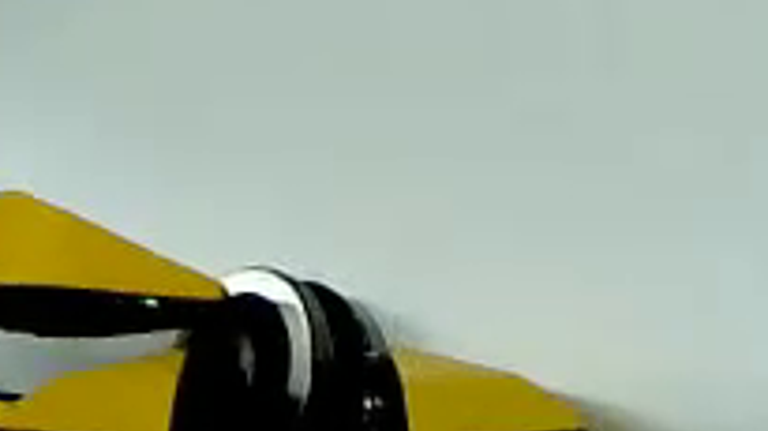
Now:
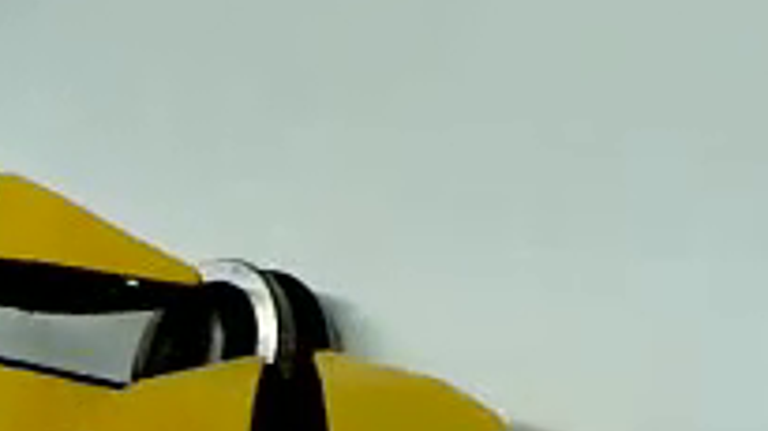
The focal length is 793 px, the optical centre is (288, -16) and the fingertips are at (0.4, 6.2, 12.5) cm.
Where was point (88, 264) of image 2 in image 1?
[100, 284]
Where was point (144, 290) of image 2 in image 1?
[165, 309]
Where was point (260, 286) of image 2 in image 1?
[291, 297]
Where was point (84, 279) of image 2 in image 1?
[98, 300]
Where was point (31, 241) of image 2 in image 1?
[38, 263]
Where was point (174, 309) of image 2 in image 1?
[200, 327]
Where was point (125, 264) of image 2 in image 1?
[142, 282]
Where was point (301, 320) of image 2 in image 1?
[337, 330]
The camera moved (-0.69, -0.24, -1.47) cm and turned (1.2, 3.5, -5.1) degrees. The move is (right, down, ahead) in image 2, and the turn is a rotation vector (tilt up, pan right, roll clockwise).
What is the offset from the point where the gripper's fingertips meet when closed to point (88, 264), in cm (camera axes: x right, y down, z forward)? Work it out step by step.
Match in image 1: (100, 284)
Lens distortion: significant, but it mostly cancels in the depth
With the camera's turn undone = (100, 284) rotated by (-1.2, -3.5, 5.1) degrees = (19, 288)
Parallax in x = 19 − 88 = -69 px
Pixels from centre = 19 − 288 = -269 px
Depth = (focal length × move right − pixels from centre × move ahead) / parallax = (793 × (-0.69) − (-269) × (-1.47)) / (-69) = (-547.17 − 395.43) / (-69) = -942.6 / (-69) = 13.7 cm
Right of the camera ≈ -3.7 cm
Down from the camera ≈ 5.2 cm
From the fingertips = (right, down, depth) − fingertips = (-3.7, 5.2, 13.7) − (0.4, 6.2, 12.5) = (-4.1, -1.0, 1.2) cm
Between the fingers? maybe
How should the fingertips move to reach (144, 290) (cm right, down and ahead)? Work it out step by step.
Match in image 1: (165, 309)
Lens distortion: significant, but it mostly cancels in the depth
With the camera's turn undone = (165, 309) rotated by (-1.2, -3.5, 5.1) degrees = (84, 318)
Parallax in x = 84 − 144 = -60 px
Pixels from centre = 84 − 288 = -204 px
Depth = (focal length × move right − pixels from centre × move ahead) / parallax = (793 × (-0.69) − (-204) × (-1.47)) / (-60) = (-547.17 − 299.88) / (-60) = -847.05 / (-60) = 14.1 cm
Right of the camera ≈ -2.7 cm
Down from the camera ≈ 5.8 cm
From the fingertips = (right, down, depth) − fingertips = (-2.7, 5.8, 14.1) − (0.4, 6.2, 12.5) = (-3.1, -0.4, 1.6) cm
Between the fingers? no
